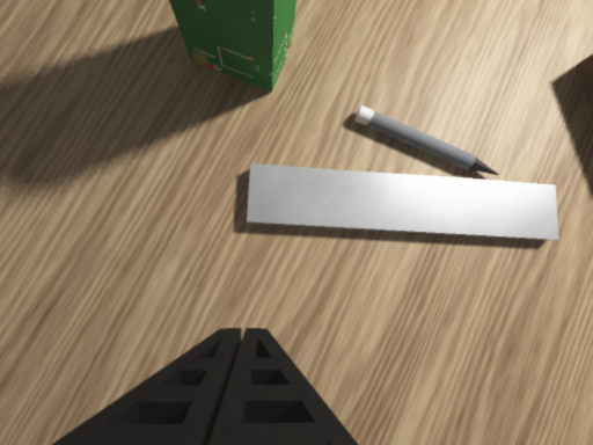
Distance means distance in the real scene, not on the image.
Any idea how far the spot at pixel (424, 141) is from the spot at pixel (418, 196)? about 3 centimeters
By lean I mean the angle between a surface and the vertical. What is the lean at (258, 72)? about 0°
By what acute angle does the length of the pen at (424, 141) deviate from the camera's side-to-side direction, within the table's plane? about 23°
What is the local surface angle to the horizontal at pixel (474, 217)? about 0°
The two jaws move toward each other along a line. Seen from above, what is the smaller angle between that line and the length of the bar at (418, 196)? about 3°
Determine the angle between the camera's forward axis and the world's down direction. about 9°
